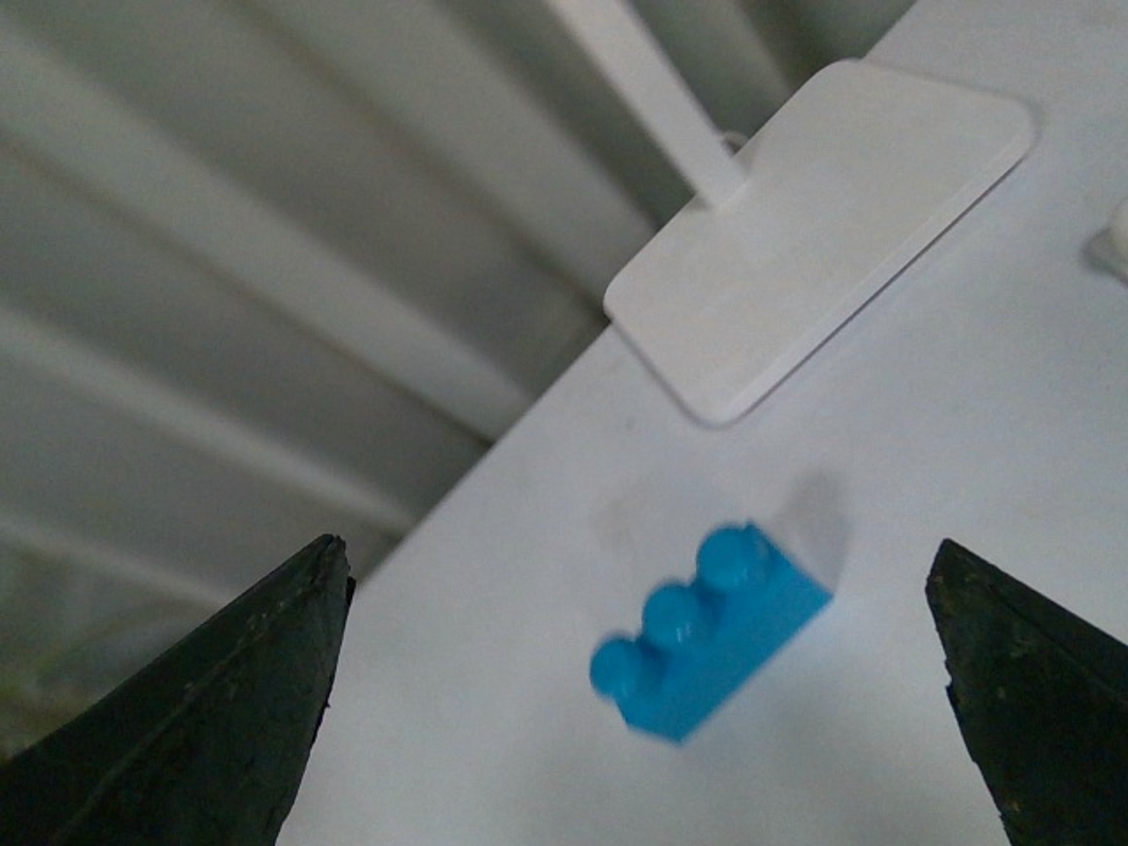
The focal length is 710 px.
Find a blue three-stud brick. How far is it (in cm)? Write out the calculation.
Position in the image: (714, 626)
Edge pixels: (623, 713), (781, 555)
Span in pixels = √((781 - 623)² + (713 - 555)²) = 223 px
True span ≈ 9.5 cm
Depth = focal length × true span / span in pixels = 710 × 9.5 / 223 = 30.2 cm
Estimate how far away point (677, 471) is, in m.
0.41
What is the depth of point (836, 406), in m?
0.35
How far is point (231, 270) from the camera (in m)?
0.47
